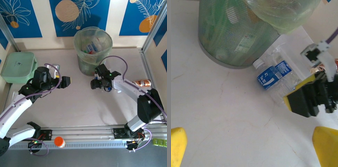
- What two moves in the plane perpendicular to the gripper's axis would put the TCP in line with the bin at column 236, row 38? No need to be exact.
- 3 cm left, 3 cm up
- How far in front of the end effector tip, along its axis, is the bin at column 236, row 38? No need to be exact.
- 24 cm
